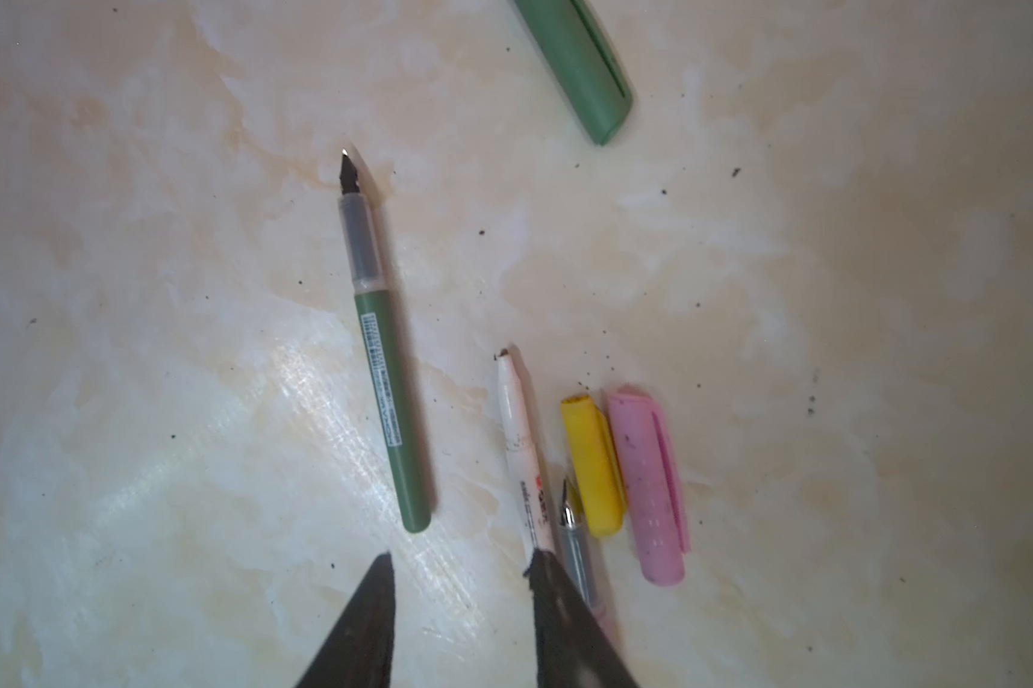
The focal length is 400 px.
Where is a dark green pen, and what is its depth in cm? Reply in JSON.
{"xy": [373, 299], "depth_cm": 13.3}
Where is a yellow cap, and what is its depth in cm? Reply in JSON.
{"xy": [586, 425], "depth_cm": 12.8}
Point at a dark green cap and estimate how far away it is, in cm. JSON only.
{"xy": [562, 23], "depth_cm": 11.9}
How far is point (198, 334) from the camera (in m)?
0.15
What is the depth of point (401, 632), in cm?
15.3
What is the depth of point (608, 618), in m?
0.14
